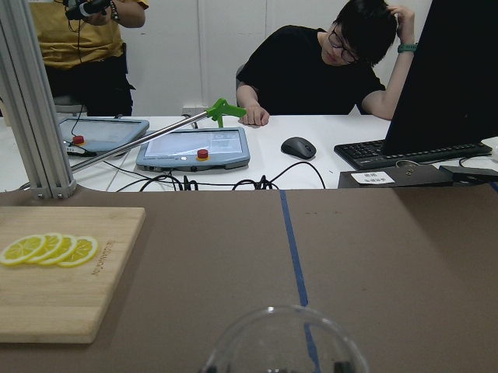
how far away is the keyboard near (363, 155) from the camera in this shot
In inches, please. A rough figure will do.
~39 in
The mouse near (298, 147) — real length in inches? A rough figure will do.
~4 in
